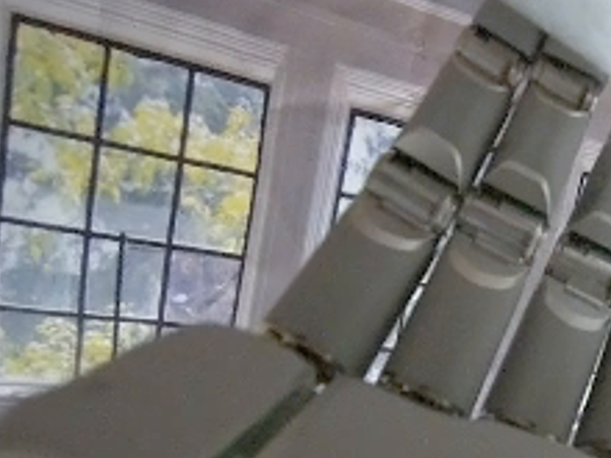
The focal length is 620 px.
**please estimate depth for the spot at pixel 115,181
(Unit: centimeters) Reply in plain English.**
It's roughly 56.7 centimetres from the lens.

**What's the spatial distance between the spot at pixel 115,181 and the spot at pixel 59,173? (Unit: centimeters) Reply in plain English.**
My estimate is 3.4 centimetres.

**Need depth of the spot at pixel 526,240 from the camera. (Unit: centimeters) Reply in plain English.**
The spot at pixel 526,240 sits about 10.1 centimetres away.

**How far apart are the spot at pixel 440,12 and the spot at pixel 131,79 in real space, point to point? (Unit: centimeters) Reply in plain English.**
Roughly 24.1 centimetres in a straight line.

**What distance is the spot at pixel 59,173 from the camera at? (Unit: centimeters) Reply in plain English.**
Somewhere near 56.6 centimetres.

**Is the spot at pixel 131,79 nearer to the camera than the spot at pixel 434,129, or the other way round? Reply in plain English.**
The spot at pixel 434,129 is in front.

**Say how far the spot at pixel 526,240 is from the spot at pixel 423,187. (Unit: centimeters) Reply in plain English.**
They're about 1.9 centimetres apart.

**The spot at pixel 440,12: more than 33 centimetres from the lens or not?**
Yep.

